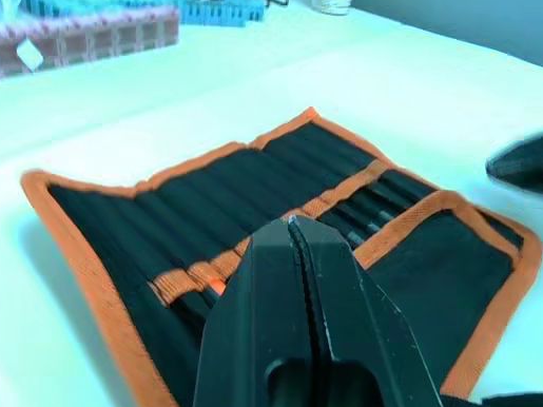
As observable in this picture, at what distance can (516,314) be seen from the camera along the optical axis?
0.186 m

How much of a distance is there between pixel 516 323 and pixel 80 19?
0.340 metres

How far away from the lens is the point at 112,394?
0.122m

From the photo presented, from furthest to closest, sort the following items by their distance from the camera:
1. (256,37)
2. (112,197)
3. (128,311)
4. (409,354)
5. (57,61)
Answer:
(256,37) > (57,61) > (112,197) > (128,311) > (409,354)

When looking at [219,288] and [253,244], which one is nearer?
[253,244]

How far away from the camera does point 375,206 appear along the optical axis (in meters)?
0.218

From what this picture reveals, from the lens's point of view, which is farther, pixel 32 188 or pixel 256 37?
pixel 256 37

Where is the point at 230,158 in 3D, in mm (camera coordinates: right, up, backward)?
(-23, 25, -230)

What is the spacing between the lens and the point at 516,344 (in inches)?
6.77

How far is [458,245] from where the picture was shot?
0.207m

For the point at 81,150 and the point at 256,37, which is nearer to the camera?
the point at 81,150

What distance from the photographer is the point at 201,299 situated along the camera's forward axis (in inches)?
5.85

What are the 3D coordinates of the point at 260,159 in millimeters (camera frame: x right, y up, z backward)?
(-6, 25, -236)

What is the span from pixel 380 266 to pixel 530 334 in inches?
2.64

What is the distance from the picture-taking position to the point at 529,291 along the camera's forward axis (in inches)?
7.86

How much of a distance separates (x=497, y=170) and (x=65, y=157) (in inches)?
9.09

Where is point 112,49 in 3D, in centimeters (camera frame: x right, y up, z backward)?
(-13.2, 12.8, -33.4)

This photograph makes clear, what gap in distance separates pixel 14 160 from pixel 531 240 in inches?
10.68

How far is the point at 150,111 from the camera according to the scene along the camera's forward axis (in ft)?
0.889

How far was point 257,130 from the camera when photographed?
0.886 ft

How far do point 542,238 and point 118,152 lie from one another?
0.240 m

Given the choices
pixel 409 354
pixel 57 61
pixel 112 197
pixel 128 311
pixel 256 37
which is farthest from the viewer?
pixel 256 37

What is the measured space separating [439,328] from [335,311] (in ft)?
0.395
